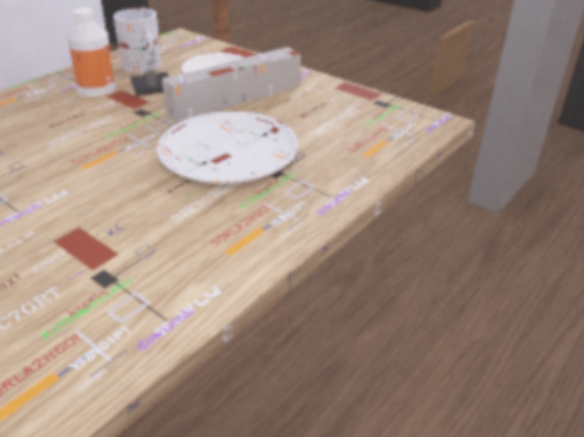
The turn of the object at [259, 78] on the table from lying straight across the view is 36 deg.
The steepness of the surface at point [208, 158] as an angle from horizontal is 0 deg.
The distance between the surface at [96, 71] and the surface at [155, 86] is 0.102 m.
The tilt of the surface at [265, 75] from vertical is 1 deg.
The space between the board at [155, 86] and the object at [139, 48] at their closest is 0.021 m.
